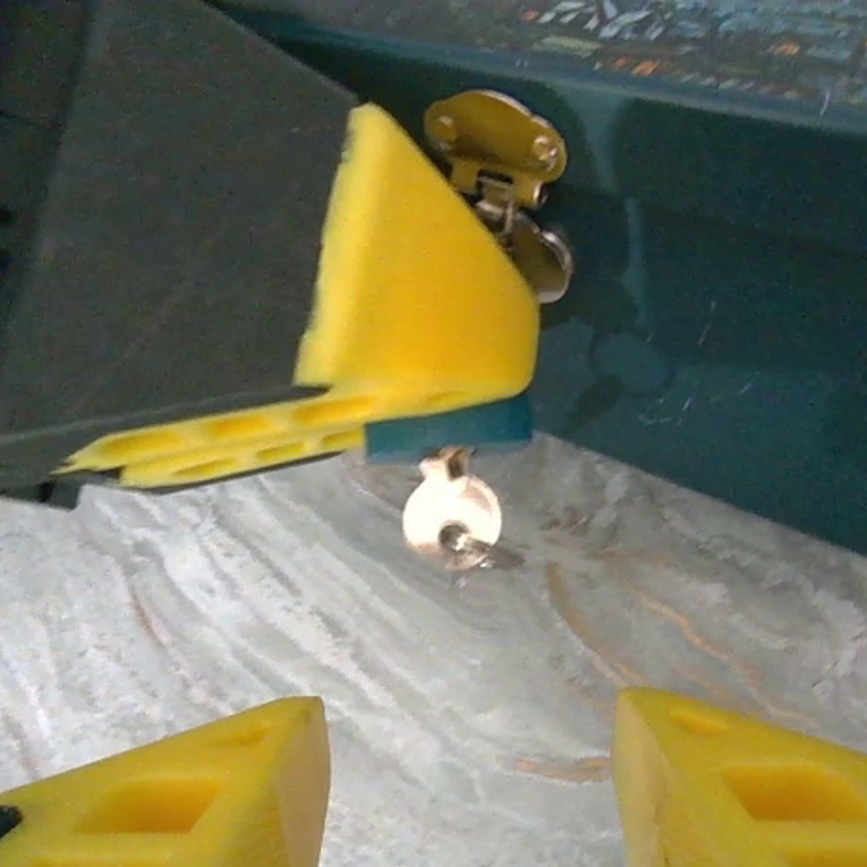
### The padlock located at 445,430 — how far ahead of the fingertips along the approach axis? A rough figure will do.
Still 3 cm.

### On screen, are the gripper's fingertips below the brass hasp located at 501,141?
Yes.

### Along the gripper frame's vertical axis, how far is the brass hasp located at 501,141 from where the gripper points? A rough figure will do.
The gripper should go 7 cm up.

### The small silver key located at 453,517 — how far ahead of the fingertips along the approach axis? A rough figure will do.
Still 3 cm.

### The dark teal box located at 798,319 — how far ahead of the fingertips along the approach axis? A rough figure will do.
Still 3 cm.

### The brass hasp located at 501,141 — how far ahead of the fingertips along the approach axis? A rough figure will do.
Still 4 cm.

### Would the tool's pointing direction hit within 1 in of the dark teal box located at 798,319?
No

